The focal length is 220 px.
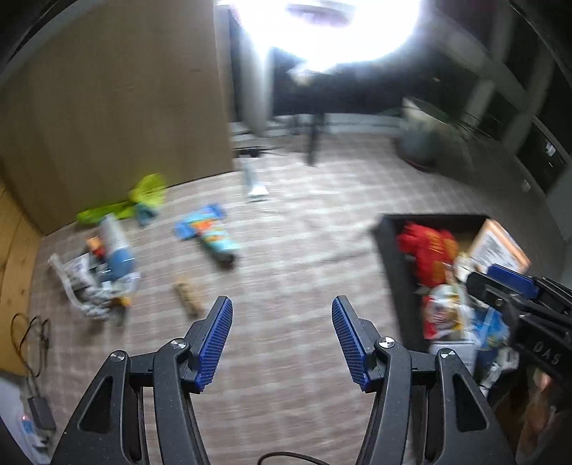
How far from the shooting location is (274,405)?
21.3cm

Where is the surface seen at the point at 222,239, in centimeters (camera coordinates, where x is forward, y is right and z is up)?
(30.7, -8.9, 0.1)

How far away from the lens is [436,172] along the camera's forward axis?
1.503 ft

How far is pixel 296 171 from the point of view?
416 mm

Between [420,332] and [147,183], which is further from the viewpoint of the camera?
[147,183]

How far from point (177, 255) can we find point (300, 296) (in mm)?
197

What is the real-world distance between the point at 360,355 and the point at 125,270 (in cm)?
34.7

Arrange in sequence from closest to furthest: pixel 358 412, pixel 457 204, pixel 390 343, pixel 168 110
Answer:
pixel 390 343 < pixel 358 412 < pixel 168 110 < pixel 457 204

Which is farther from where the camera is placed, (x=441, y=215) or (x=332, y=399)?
(x=441, y=215)

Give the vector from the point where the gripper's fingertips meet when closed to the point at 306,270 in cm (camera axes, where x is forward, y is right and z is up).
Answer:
(18.0, 3.2, -0.8)

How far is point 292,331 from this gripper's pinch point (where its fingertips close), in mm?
158

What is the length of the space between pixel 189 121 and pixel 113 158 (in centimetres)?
15.8

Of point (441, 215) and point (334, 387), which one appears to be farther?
point (441, 215)

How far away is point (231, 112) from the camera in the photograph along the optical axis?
439 millimetres

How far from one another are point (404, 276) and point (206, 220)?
0.300 m

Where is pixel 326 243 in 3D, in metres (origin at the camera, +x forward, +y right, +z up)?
(0.335, 0.065, -0.005)

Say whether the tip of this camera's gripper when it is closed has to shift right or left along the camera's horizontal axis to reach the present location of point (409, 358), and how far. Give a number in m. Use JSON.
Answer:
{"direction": "right", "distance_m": 0.047}

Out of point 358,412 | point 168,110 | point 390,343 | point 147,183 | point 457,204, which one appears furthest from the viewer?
point 457,204

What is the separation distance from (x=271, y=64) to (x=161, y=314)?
478 mm

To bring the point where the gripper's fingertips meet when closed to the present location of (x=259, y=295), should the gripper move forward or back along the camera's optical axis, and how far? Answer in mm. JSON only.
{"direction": "forward", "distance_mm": 159}

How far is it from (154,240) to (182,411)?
34.4 cm

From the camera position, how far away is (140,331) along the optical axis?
0.247 metres

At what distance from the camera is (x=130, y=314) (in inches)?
10.16

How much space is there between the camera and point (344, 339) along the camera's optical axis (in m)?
0.094

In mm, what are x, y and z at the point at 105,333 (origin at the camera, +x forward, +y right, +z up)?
(235, -277, -145)

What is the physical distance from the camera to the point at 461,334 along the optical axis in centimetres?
19.8

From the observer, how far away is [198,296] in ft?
0.927
